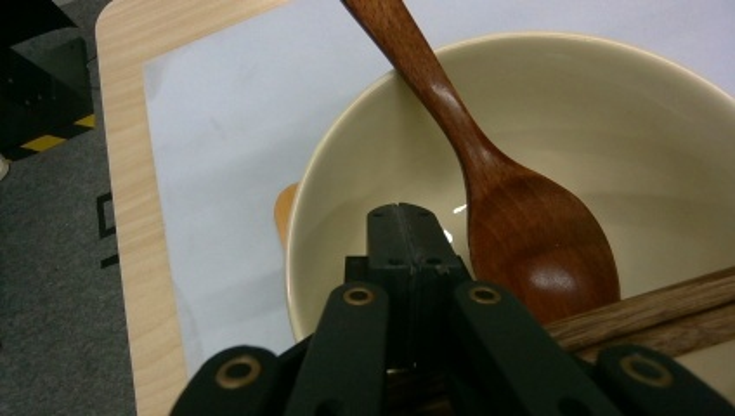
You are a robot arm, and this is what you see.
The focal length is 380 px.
Distance (the wooden spoon at <527, 234>, the surface at <39, 42>): 165.1 cm
distance from camera to the wooden spoon at <527, 234>: 12.0 cm
closer: the surface at <676, 120> or the cream bowl at <557, 113>: the surface at <676, 120>
the surface at <167, 115> camera range: 20.6 cm
the surface at <408, 134> distance to camera: 12.4 cm
the surface at <409, 292> depth (from camera): 7.7 cm
the surface at <186, 205> z-depth: 18.6 cm
